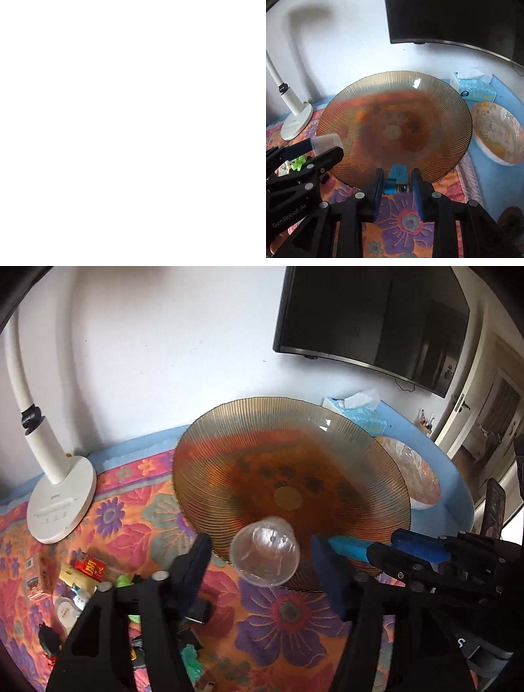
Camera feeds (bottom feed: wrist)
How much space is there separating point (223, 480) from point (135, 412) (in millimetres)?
207

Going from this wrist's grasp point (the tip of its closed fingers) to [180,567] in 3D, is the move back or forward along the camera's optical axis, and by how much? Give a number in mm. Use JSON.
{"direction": "back", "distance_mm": 51}

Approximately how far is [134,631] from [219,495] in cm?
18.3

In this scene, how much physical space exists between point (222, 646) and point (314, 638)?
0.286ft

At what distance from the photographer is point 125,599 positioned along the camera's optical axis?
5.8 centimetres

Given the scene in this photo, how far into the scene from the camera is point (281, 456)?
1.005 feet

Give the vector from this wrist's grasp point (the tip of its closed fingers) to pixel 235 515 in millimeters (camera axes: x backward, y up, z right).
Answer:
(-98, 0, -27)

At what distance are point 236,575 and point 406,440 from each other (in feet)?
1.515

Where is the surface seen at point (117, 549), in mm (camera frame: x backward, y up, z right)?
(-178, -73, -161)

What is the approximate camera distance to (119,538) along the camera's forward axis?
18.7cm

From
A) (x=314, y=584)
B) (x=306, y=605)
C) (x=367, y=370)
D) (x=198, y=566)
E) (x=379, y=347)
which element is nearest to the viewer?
(x=198, y=566)

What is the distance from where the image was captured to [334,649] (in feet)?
0.453

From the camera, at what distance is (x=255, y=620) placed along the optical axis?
157 mm

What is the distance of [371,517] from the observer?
225mm

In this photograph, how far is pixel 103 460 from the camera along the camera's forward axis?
0.257m

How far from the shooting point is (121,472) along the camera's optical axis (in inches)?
9.62

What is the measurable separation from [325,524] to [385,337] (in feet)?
1.215

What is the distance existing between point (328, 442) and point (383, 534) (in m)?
0.172

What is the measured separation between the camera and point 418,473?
0.347 metres

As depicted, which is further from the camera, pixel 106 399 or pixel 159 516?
pixel 106 399

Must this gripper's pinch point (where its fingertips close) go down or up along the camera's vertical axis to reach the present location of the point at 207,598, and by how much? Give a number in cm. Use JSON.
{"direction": "down", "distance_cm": 7.3}

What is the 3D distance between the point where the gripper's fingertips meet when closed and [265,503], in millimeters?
119

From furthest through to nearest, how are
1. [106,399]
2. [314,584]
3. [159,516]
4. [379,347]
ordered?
[379,347]
[106,399]
[159,516]
[314,584]

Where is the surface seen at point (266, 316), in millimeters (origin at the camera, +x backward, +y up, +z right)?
(-255, 288, 11)

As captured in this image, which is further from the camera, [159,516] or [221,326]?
[221,326]

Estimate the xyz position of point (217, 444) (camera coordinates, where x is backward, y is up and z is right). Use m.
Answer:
(-0.259, 0.053, -0.056)

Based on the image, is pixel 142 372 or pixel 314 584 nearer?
pixel 314 584
